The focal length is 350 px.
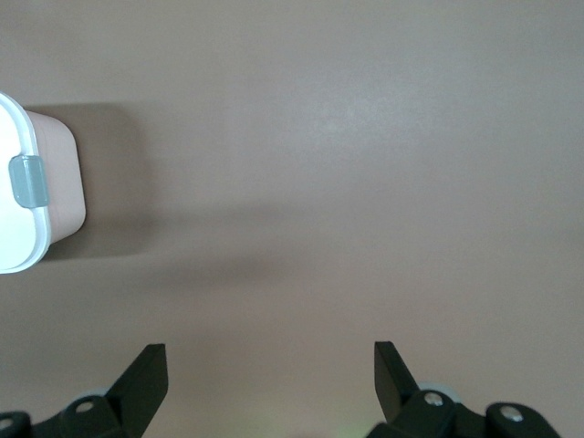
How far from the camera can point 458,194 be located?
1.928 ft

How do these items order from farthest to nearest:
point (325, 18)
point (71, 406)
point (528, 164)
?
point (528, 164), point (325, 18), point (71, 406)

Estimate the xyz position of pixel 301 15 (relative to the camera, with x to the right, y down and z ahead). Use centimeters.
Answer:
(1.1, -31.5, 54.0)

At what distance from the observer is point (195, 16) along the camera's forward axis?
1.779 feet

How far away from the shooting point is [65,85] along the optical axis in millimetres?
561

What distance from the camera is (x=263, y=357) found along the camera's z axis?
0.647 meters

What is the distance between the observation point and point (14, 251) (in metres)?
0.454

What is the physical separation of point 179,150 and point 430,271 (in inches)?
18.63

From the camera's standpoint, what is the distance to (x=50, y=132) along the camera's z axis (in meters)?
0.483

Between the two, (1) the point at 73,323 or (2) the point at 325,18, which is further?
(1) the point at 73,323

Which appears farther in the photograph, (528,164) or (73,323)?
(73,323)

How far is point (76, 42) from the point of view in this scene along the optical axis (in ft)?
1.804

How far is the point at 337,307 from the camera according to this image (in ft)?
2.058

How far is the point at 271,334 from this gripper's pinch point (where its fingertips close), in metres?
0.498

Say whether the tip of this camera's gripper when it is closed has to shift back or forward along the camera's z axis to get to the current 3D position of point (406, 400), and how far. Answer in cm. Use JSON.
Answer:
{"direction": "back", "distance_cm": 5.0}

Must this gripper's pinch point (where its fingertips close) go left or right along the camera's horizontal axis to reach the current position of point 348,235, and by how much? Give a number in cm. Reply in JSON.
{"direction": "right", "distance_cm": 10.2}

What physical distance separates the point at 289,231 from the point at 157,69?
33.5cm

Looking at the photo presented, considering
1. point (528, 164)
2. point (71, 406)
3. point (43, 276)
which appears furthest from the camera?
point (43, 276)

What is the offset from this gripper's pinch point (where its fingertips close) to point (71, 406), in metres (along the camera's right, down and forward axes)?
(-0.056, -0.004, -0.059)

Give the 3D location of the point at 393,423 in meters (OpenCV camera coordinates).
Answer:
(0.027, 0.056, 0.096)

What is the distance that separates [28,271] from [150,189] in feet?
0.880

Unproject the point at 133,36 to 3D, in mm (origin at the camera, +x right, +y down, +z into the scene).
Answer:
(-252, -288, 548)

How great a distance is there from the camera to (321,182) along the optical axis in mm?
587

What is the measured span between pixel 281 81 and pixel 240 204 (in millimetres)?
209

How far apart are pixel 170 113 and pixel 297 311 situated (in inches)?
15.67

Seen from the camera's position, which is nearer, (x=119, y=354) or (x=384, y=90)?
(x=384, y=90)

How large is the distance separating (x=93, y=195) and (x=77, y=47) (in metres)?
0.234
